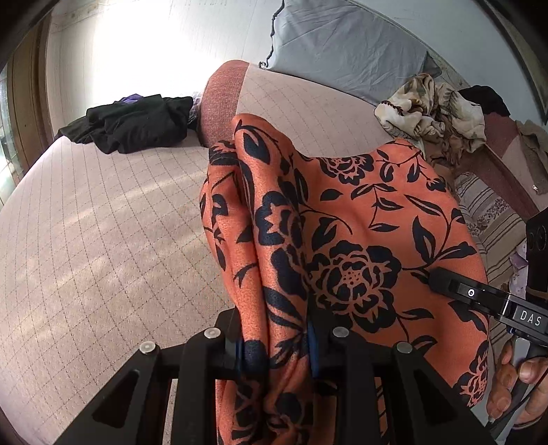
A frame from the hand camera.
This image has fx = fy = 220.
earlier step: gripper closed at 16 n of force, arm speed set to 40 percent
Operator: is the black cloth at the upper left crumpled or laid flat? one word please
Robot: crumpled
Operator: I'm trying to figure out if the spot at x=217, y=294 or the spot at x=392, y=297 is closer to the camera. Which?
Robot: The spot at x=392, y=297
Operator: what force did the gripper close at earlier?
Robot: 16 n
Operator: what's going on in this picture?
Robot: a two-fingered gripper is holding up an orange cloth with a dark floral pattern over a quilted surface, with other fabric items lying around and another gripper at the right.
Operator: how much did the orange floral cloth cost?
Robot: can't tell from the photo
